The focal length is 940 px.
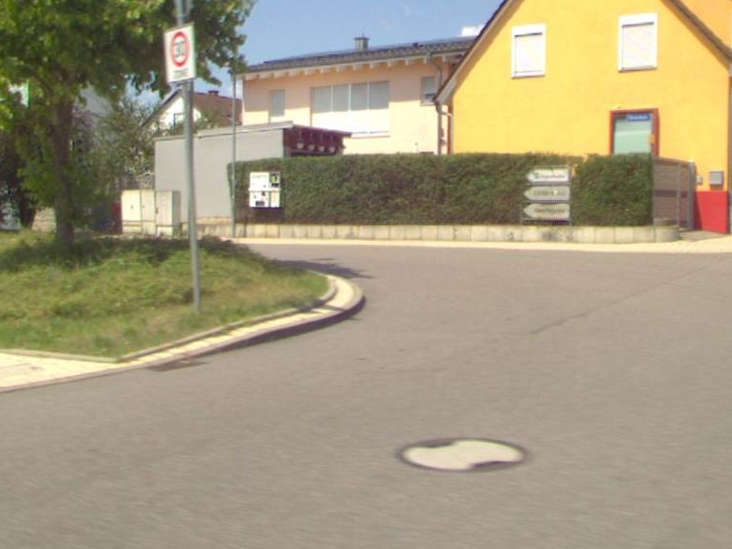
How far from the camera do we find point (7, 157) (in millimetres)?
31056

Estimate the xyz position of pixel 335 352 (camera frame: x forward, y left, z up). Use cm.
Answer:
(934, 30, -74)

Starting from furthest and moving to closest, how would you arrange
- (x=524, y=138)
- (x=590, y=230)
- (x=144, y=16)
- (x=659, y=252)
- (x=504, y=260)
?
(x=524, y=138), (x=590, y=230), (x=659, y=252), (x=504, y=260), (x=144, y=16)

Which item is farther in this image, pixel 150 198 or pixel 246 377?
pixel 150 198

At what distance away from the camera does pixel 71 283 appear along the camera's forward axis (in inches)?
490

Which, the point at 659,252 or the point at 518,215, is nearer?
the point at 659,252

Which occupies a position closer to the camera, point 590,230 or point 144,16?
point 144,16

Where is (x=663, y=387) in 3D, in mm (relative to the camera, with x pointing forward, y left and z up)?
(7340, -2286, -826)

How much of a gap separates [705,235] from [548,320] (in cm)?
1626

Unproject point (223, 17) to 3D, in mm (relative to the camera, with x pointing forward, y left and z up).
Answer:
(14896, 2291, 3982)

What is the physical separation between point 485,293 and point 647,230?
10.5 metres

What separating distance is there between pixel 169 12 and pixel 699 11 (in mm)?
18857

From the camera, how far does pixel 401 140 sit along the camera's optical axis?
35826 mm

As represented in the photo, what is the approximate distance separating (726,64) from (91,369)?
73.9ft

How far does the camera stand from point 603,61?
2827 centimetres

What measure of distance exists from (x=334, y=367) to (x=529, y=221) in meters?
17.4

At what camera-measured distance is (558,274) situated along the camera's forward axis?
16.6 metres

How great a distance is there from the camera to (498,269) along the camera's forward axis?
17.7 meters

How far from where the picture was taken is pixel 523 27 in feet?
97.4

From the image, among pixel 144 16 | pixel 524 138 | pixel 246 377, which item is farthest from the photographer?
pixel 524 138

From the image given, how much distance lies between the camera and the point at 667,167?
25.0 metres

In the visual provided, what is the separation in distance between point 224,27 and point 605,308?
7.62 m

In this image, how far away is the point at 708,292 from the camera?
1373cm
